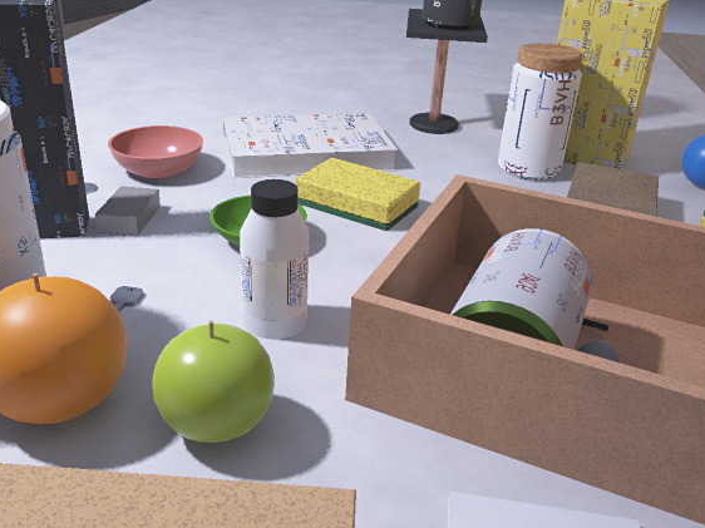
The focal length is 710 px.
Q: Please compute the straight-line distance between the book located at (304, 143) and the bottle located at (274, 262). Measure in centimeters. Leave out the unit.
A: 31.1
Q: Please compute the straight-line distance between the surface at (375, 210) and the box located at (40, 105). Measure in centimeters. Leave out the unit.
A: 28.1
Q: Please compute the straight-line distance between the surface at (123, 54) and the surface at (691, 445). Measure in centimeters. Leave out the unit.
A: 99.8
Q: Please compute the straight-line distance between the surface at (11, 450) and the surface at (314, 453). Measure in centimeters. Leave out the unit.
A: 16.4
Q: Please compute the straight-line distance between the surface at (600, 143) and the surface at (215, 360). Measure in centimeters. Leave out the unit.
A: 55.1
